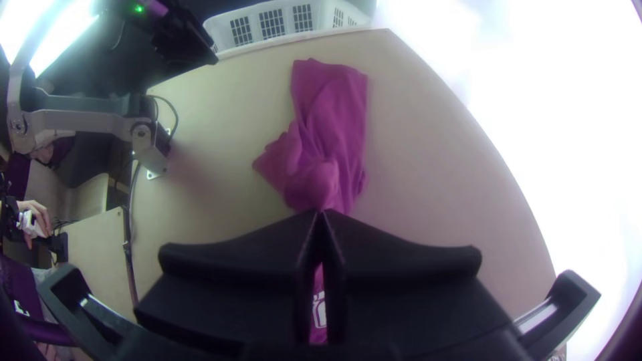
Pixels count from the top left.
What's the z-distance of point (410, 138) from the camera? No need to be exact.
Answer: 41 centimeters.
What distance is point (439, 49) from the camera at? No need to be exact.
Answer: 70 centimeters.
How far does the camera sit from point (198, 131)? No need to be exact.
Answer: 42 centimeters.
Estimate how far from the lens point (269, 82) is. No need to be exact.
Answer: 49 centimeters.
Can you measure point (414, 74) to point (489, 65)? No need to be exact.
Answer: 29 centimeters.
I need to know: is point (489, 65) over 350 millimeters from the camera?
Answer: Yes.
